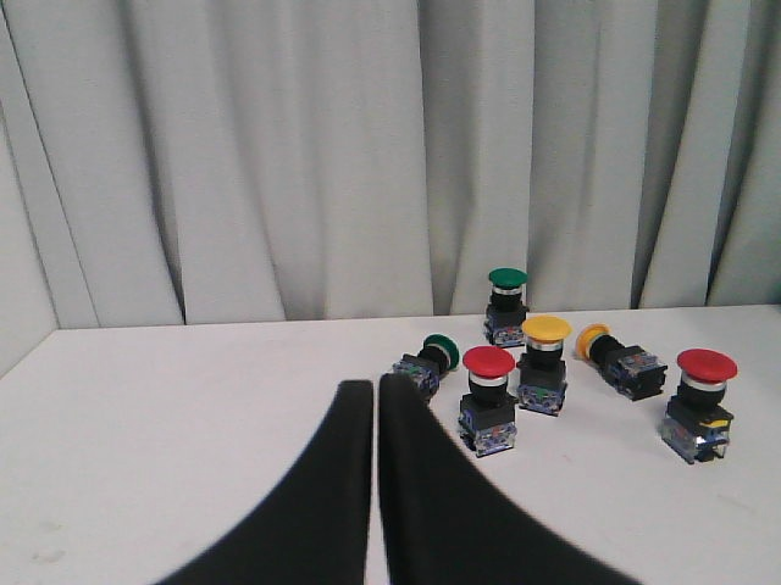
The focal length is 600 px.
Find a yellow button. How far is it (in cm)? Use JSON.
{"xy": [543, 328], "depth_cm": 47.7}
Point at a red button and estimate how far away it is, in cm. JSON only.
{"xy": [712, 366], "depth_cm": 41.5}
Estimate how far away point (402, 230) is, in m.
0.636
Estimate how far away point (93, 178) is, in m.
0.605
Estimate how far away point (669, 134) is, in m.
0.608
